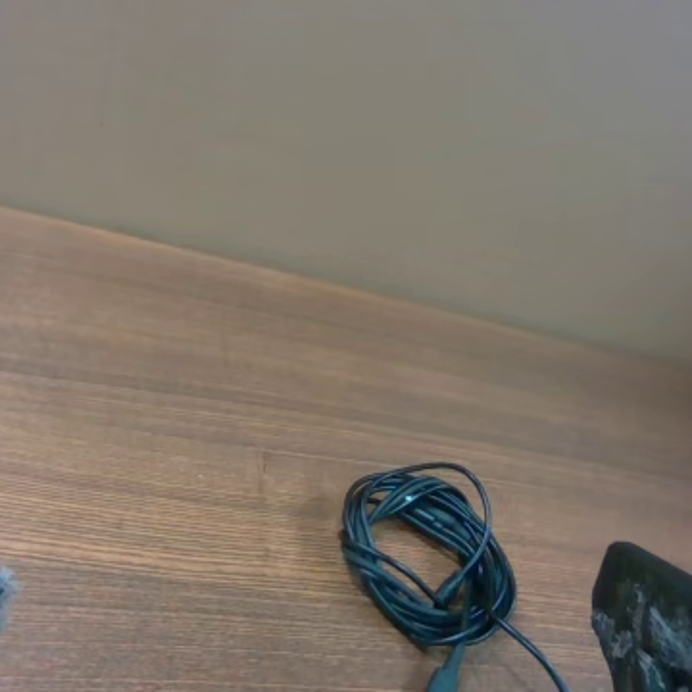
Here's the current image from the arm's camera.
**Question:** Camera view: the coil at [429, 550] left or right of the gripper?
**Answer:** right

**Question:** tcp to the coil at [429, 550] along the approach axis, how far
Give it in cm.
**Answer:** 20.0 centimetres

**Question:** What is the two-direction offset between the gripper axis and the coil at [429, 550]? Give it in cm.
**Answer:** 7.2 centimetres to the right, 19.1 centimetres down

